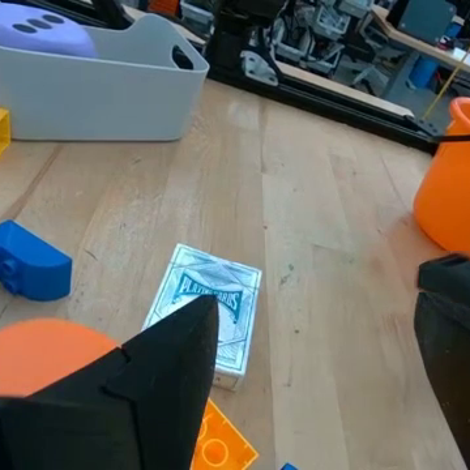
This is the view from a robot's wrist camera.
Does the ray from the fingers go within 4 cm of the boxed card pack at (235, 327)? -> No
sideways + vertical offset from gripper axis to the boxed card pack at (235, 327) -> 36 mm left; 93 mm down
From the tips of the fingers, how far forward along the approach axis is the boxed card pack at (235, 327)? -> ~136 mm
